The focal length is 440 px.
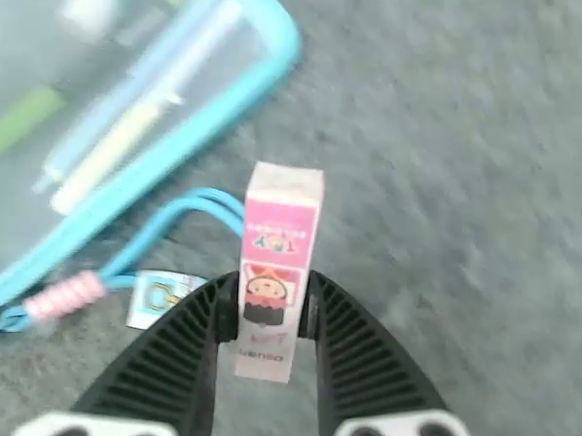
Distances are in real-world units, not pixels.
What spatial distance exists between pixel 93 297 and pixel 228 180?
0.084m

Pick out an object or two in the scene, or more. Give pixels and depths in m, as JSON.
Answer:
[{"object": "strap", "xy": [178, 209], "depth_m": 0.216}, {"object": "small pink box", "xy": [280, 217], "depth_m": 0.102}, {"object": "pouch", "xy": [124, 110], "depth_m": 0.224}]

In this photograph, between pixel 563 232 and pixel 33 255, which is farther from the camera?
pixel 563 232

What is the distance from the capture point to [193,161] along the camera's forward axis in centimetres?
22.6

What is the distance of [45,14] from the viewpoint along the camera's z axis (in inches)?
8.89

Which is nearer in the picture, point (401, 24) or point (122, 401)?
point (122, 401)

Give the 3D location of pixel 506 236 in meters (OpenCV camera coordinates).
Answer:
(0.124, 0.011, 0.252)

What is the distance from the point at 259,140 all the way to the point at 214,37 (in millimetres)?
63

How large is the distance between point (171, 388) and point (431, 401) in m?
0.050

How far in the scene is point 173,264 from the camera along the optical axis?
0.704 feet

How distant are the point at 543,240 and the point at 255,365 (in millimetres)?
204

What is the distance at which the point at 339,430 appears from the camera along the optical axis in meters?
0.078

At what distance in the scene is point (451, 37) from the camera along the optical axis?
0.272 metres

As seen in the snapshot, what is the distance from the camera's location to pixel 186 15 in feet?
0.789

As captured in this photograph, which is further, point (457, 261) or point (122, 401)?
point (457, 261)

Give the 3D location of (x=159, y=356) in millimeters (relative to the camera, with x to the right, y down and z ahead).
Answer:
(-28, 29, 93)

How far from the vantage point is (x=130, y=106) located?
225 millimetres

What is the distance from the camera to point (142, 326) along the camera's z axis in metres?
0.207
